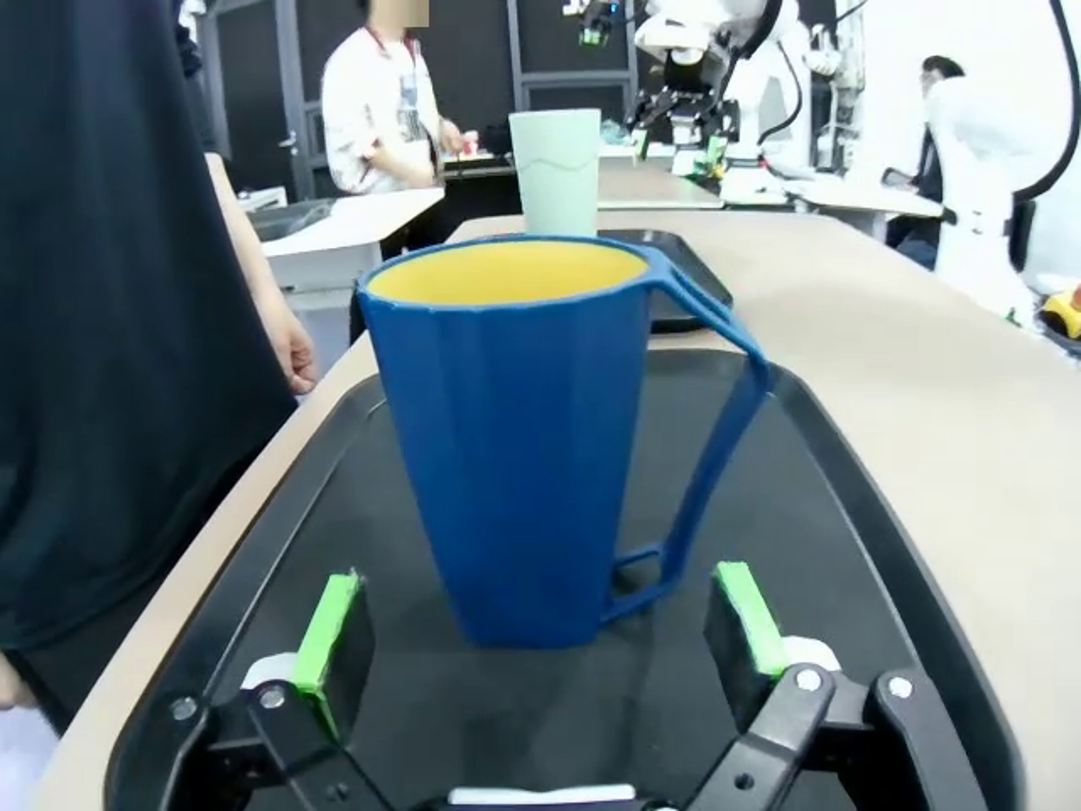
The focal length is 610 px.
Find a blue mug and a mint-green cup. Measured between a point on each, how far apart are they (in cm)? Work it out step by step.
Blue mug: pixel (509, 338), depth ≈ 12.7 cm
Mint-green cup: pixel (558, 142), depth ≈ 51.3 cm
Offset across the image ≈ 23.0 cm
Depth offset = 51.3 − 12.7 = 38.6 cm
Straight-line distance = √(offset across the image² + depth offset²) = √(23.0² + 38.6²) = 44.9 cm
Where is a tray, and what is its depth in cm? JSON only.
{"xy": [629, 708], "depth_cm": 16.2}
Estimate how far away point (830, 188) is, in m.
1.906
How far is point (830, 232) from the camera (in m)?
0.775
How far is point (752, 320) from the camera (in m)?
0.456
